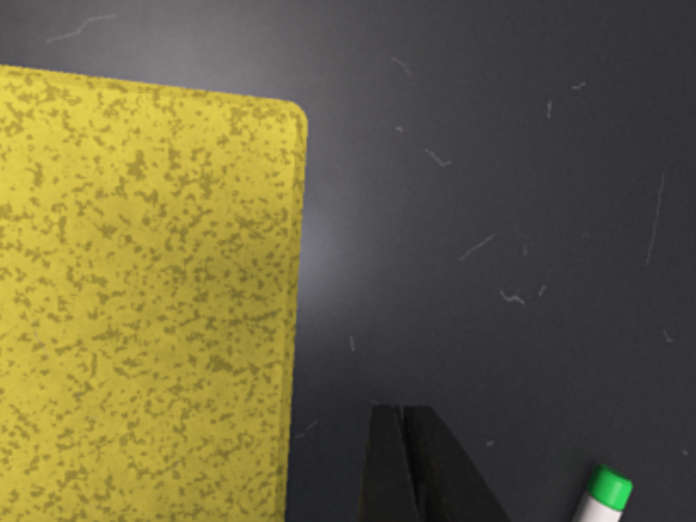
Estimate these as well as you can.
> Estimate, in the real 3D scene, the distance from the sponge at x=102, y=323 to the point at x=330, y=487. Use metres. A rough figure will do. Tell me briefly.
The Euclidean distance from the sponge at x=102, y=323 to the point at x=330, y=487 measures 0.08m.
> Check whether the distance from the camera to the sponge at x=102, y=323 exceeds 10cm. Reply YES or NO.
NO
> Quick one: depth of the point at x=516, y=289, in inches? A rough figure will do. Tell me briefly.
Looking through the camera, the point at x=516, y=289 is about 5in away.
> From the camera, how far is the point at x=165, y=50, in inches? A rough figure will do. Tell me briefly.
Measured from the camera, the point at x=165, y=50 is 4in away.
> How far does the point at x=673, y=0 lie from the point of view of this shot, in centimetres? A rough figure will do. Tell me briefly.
The camera is separated from the point at x=673, y=0 by 12cm.
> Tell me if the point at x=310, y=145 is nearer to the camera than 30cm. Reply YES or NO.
YES
